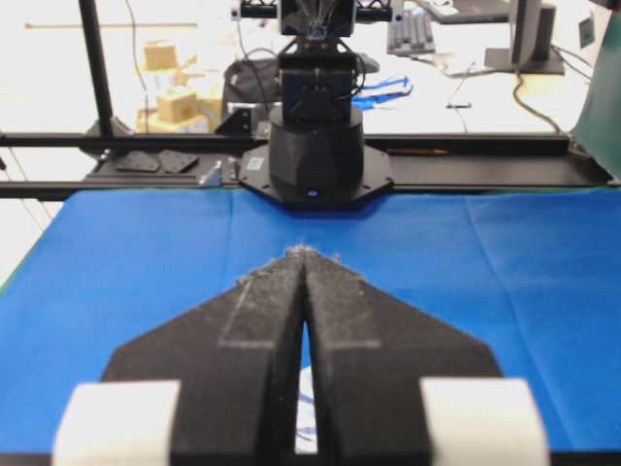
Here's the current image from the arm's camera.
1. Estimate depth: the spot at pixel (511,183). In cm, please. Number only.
89.2
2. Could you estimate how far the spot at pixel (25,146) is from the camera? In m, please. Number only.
1.020
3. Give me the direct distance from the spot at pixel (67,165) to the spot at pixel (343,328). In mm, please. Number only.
966
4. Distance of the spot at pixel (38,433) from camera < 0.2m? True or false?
False
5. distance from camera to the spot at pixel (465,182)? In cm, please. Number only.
88.7
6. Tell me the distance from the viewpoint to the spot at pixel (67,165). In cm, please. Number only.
97.6
